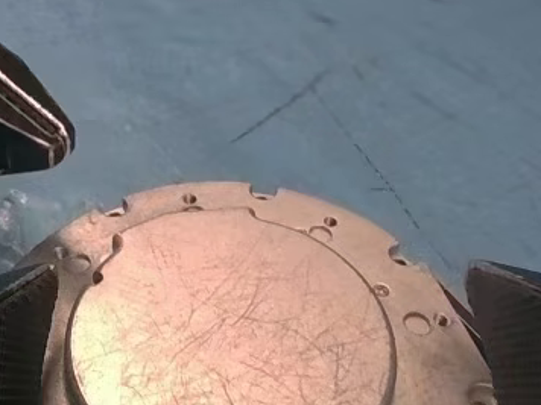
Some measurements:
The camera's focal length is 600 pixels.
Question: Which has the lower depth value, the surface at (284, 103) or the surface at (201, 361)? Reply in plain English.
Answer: Looking at the surface at (284, 103) and the surface at (201, 361), the camera sits closer to the surface at (201, 361).

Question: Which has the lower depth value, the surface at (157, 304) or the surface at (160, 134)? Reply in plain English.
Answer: Looking at the surface at (157, 304) and the surface at (160, 134), the camera sits closer to the surface at (157, 304).

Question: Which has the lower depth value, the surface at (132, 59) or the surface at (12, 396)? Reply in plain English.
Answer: Looking at the surface at (132, 59) and the surface at (12, 396), the camera sits closer to the surface at (12, 396).

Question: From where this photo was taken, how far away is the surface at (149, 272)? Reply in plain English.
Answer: Along the camera's viewing axis, the surface at (149, 272) is 10.3 centimetres out.

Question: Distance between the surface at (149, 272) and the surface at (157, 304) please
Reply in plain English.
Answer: The Euclidean distance from the surface at (149, 272) to the surface at (157, 304) measures 0.7 centimetres.

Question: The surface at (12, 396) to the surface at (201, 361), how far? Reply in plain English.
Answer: In the real scene, the surface at (12, 396) and the surface at (201, 361) are separated by 2.8 centimetres, point to point.

